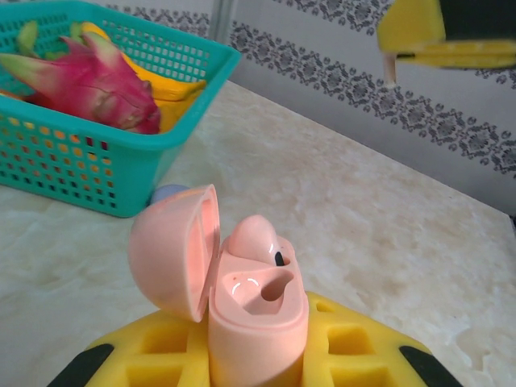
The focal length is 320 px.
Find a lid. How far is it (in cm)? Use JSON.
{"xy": [174, 239], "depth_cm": 5.8}
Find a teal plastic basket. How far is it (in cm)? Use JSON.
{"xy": [60, 156], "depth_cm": 23.7}
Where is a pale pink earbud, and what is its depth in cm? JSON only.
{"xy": [253, 239], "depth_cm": 8.1}
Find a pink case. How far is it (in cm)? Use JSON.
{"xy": [181, 268], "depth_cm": 5.7}
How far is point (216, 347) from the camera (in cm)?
6.0
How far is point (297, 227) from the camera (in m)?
0.348
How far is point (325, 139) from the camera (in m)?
0.575
